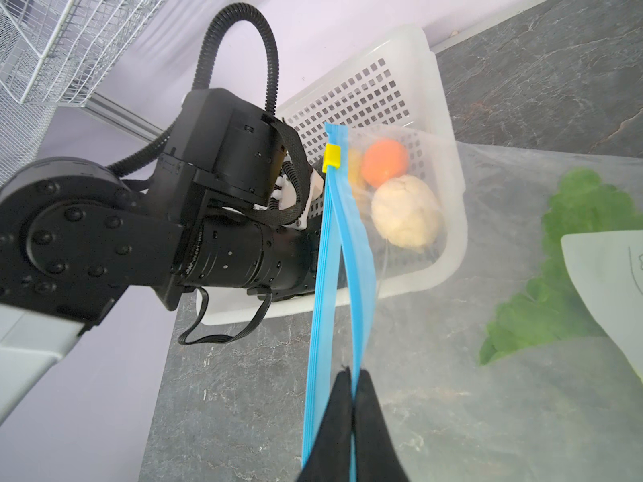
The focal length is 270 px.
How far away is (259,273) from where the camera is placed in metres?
0.215

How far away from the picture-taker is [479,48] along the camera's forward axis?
32.1 cm

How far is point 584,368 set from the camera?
19.4cm

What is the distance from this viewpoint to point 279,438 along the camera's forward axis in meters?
0.369

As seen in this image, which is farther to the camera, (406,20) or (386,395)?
(406,20)

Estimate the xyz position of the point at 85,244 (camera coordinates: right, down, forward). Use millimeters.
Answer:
(-109, 1, 139)

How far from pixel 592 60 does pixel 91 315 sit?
444 millimetres

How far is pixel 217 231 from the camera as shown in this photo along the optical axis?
188 millimetres

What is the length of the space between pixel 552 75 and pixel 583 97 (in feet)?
0.134

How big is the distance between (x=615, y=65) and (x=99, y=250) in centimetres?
42.7

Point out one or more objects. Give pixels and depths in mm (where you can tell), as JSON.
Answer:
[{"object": "zip-top bag", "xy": [504, 376], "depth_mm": 227}, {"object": "zipper", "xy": [358, 266]}, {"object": "white label", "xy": [620, 283]}, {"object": "yellow slider", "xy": [332, 156]}]

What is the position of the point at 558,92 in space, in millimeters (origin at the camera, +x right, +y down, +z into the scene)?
(246, -144, 250)

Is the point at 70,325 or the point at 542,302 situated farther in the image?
the point at 542,302

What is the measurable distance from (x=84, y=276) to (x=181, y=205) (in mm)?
54

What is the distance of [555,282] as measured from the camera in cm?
21.7

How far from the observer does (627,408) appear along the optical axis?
0.573ft

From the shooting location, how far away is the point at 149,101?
1.980ft

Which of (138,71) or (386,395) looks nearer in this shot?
(386,395)
